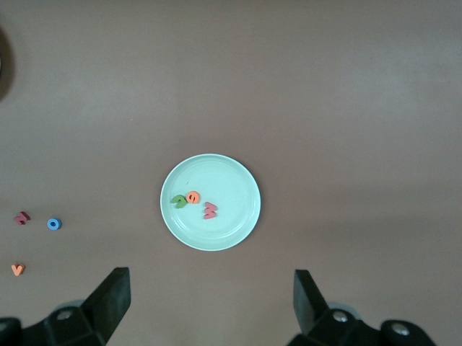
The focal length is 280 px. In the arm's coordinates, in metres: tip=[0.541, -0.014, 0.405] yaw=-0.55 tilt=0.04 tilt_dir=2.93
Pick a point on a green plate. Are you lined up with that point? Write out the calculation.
Green plate: at (232, 173)
Where the gripper would land: (232, 178)
Offset right in the picture ≈ -0.001 m
Offset up in the picture ≈ 0.010 m
Picture right, in the arm's axes = (cos(yaw), sin(yaw)) = (cos(-0.55), sin(-0.55)) = (0.853, -0.523)
Picture up, in the arm's axes = (-sin(yaw), cos(yaw)) = (0.523, 0.853)
Move = offset right · picture right + offset up · picture up = -0.001 · (0.853, -0.523) + 0.010 · (0.523, 0.853) = (0.004, 0.009) m
Goal = tip + move = (0.541, -0.014) + (0.004, 0.009) = (0.545, -0.005) m
Length of the move = √(0.004² + 0.009²) = 0.010 m
Lined up (within 0.02 m)? 0.010 < 0.02, so yes
